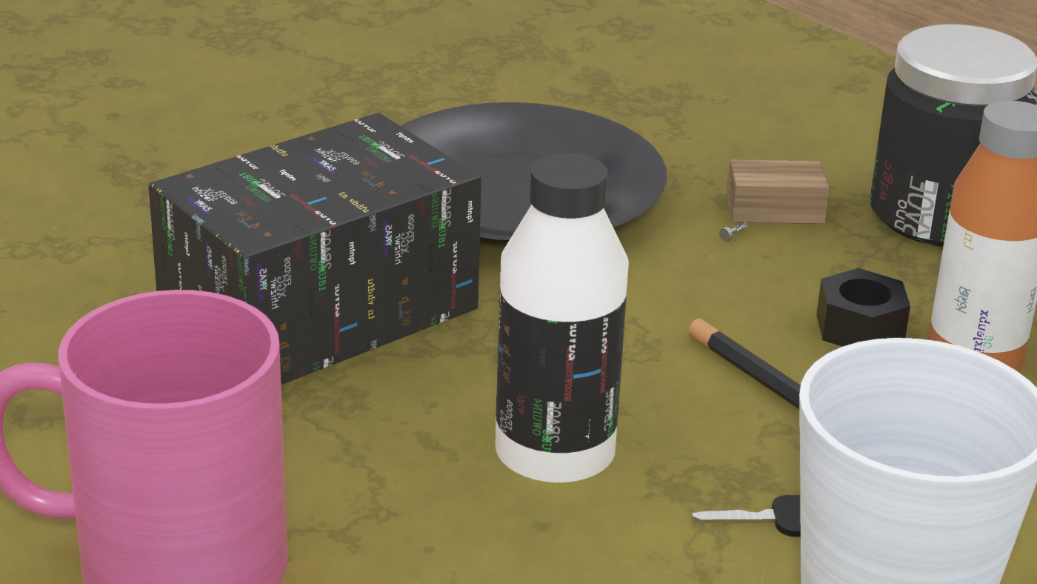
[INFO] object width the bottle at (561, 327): 0.050 meters
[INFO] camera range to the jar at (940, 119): 0.942 meters
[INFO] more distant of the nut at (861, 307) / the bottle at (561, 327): the nut
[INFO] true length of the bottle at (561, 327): 0.138 meters
